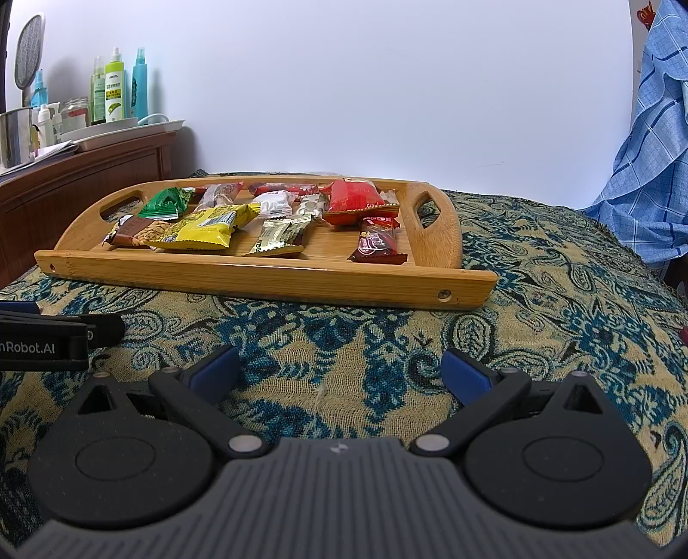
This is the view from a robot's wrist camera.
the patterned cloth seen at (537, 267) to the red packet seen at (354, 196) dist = 174 mm
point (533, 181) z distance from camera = 562 mm
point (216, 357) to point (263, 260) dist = 83 mm
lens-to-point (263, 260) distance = 182 mm
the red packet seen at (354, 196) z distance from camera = 267 mm
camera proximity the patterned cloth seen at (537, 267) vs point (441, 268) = point (441, 268)
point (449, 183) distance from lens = 600 mm
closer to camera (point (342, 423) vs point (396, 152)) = point (342, 423)
